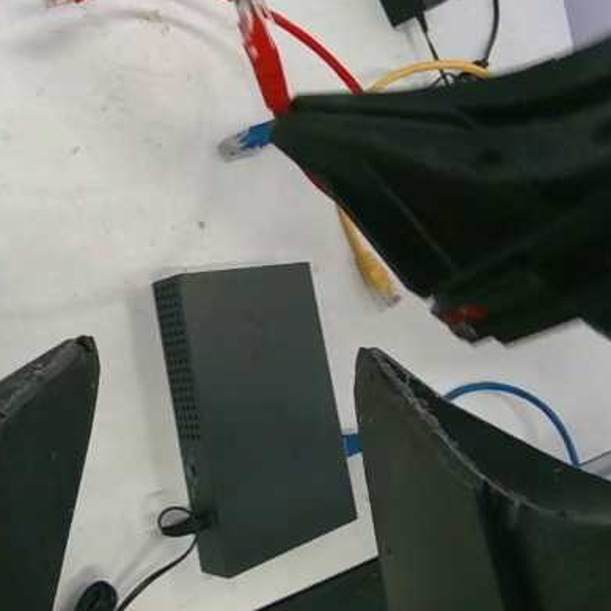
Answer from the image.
From this vantage point, how far off is the small black box near 237,314 (metres)?
=> 0.378 meters
How big is the small black box near 237,314 along its longest side (metres)?
=> 0.157 meters
